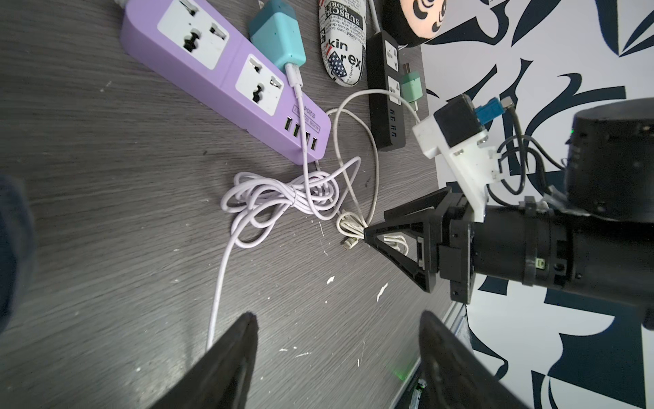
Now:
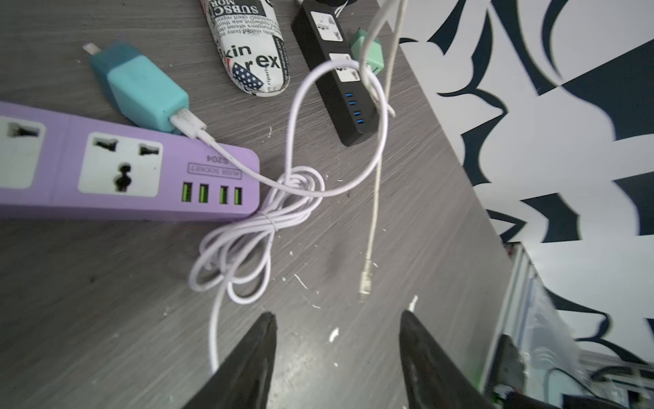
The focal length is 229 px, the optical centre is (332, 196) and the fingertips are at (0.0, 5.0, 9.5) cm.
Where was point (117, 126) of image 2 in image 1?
[264, 57]
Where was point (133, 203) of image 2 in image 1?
[259, 113]
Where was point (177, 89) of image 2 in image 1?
[303, 51]
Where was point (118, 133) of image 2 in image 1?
[263, 62]
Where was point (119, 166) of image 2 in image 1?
[258, 84]
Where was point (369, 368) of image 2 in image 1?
[345, 317]
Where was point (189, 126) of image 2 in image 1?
[295, 78]
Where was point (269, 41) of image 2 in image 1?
[360, 48]
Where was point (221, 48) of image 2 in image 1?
[326, 36]
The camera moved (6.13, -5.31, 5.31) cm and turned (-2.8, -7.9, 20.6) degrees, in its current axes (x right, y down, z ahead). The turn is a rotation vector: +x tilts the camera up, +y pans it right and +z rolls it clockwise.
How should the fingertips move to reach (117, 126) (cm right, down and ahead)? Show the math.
Same point in image 1: (264, 57)
Lens distortion: small
Without the rotation = (264, 57) rotated by (2.8, 7.9, -20.6) degrees = (250, 75)
Disparity in x = 250 - 117 = 133 px
Pixels from centre = 250 - 332 = -82 px
Depth = (focal length * move right - pixels from centre * move ahead) / disparity = (229 * 6.13 - (-82) * 5.31) / 133 = (1403.77 - (-435.42)) / 133 = 1839.19 / 133 = 13.8 cm
Right of the camera ≈ -13.0 cm
Down from the camera ≈ -4.0 cm
From the fingertips = (right, down, depth) - fingertips = (-13.0, -4.0, 13.8) - (0.0, 5.0, 9.5) = (-13.0, -9.0, 4.3) cm
Between the fingers? no
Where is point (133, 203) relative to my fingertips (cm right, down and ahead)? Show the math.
Same point in image 1: (259, 113)
Lens distortion: small
Without the rotation = (259, 113) rotated by (2.8, 7.9, -20.6) degrees = (266, 129)
Disparity in x = 266 - 133 = 133 px
Pixels from centre = 266 - 332 = -66 px
Depth = (focal length * move right - pixels from centre * move ahead) / disparity = (229 * 6.13 - (-66) * 5.31) / 133 = (1403.77 - (-350.46)) / 133 = 1754.23 / 133 = 13.2 cm
Right of the camera = (x - centre x) * depth / focal length = (133 - 332) * 13.2 / 229 = -11.5 cm
Down from the camera = (y - centre y) * depth / focal length = (203 - 196) * 13.2 / 229 = 0.4 cm
From the fingertips = (right, down, depth) - fingertips = (-11.5, 0.4, 13.2) - (0.0, 5.0, 9.5) = (-11.5, -4.6, 3.7) cm
Between the fingers? no
